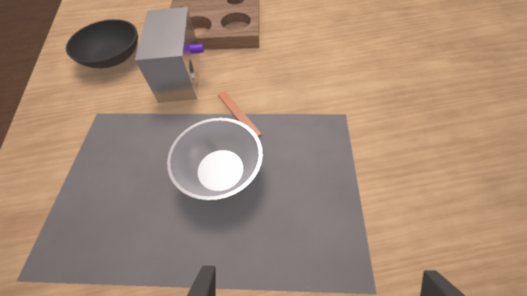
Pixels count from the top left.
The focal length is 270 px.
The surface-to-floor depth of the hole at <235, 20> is 1.7 cm.
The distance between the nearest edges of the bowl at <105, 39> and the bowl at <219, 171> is 18.8 cm.
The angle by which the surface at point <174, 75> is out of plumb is 0°.
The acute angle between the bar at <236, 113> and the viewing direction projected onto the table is 31°.
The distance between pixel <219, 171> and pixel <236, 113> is 8.7 cm.
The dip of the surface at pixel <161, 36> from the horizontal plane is 0°.
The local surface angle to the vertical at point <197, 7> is 90°.
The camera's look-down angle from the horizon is 57°.
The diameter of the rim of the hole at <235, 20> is 5.0 cm.
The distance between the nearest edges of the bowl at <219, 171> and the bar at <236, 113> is 2.0 cm.
